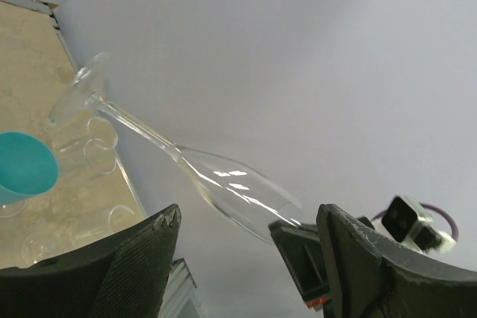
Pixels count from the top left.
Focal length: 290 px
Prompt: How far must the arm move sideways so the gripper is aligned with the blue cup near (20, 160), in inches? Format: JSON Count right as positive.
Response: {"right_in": -12.8}

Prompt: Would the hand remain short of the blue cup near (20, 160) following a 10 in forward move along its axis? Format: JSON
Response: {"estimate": false}

